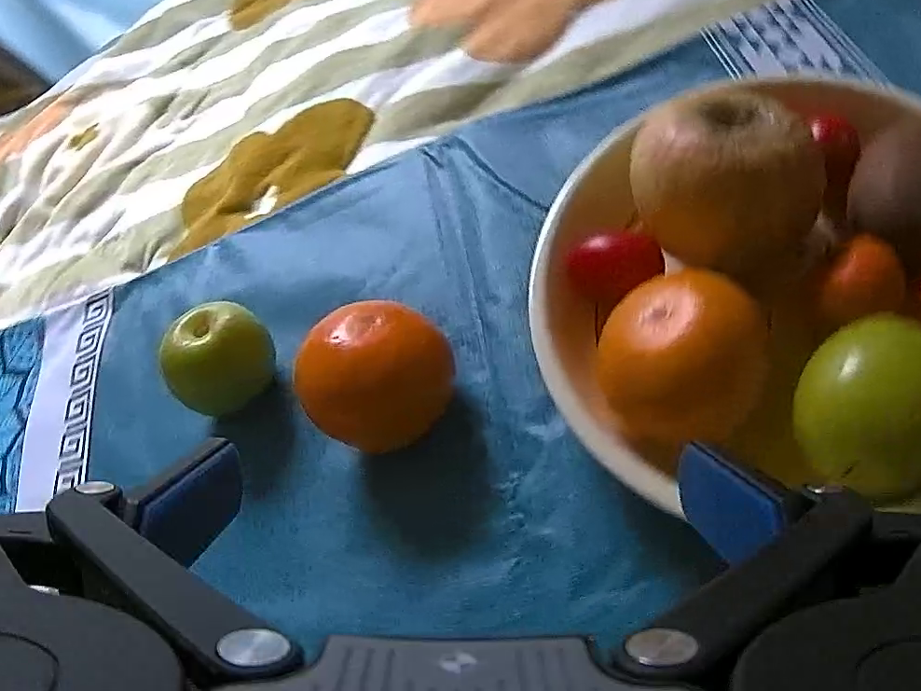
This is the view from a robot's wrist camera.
Along the camera's viewing axis, the large tan apple is 21.4 cm out.
In camera coordinates, the orange located at (376, 370) has a depth of 24.8 cm.
The orange located at (376, 370) is roughly 5.8 cm across.
Between the green fruit located at (872, 400) and the red tomato-like fruit located at (609, 266), the lens is nearest to the green fruit.
